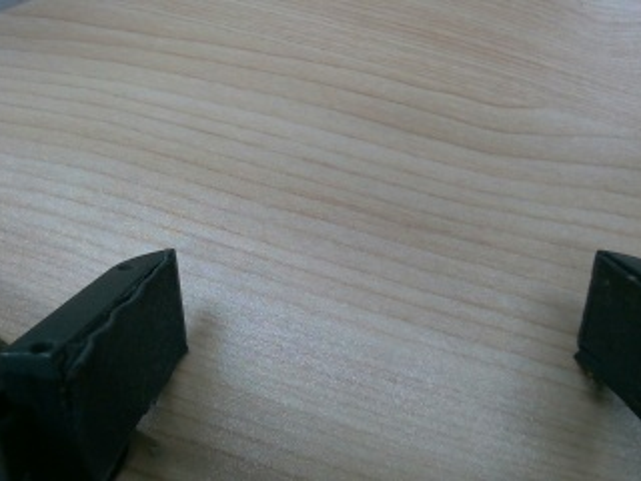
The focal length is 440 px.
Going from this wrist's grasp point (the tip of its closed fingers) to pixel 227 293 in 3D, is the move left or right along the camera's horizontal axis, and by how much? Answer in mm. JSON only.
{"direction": "left", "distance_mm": 37}

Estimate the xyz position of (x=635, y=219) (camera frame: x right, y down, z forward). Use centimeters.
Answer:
(8.1, -0.5, 10.7)

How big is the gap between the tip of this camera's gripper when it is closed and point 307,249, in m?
0.019

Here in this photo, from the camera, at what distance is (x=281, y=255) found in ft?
0.352

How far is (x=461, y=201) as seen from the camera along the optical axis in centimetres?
11.2

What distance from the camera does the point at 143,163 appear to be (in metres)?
0.123

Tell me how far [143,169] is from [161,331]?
61mm

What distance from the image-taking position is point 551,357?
0.092 m

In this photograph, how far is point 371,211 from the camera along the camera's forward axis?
11.2 centimetres

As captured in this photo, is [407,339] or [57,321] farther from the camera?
[407,339]

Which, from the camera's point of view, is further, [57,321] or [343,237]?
[343,237]

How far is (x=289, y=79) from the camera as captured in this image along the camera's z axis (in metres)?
0.135

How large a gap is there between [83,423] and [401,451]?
0.189 feet

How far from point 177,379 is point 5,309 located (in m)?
0.046

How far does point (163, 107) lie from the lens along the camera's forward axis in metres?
0.132

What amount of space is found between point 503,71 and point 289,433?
12.0 centimetres

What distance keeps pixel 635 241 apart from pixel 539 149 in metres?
0.034

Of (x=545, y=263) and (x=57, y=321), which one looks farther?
(x=545, y=263)

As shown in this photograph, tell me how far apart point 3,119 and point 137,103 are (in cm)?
3.9

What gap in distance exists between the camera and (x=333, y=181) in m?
0.117

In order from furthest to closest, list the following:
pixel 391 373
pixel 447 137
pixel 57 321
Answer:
pixel 447 137 > pixel 391 373 > pixel 57 321

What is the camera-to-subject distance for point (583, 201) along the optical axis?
0.360 ft

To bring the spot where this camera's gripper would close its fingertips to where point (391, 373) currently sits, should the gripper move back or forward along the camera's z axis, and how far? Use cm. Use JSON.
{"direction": "back", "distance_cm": 1.9}

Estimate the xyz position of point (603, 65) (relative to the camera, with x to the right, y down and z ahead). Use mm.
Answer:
(90, -55, 132)

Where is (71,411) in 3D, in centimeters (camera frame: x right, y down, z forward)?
(-3.1, 2.1, 5.6)

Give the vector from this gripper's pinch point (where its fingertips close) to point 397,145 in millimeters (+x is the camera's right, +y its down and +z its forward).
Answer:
(7, -33, 10)

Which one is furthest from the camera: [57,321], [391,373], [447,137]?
[447,137]
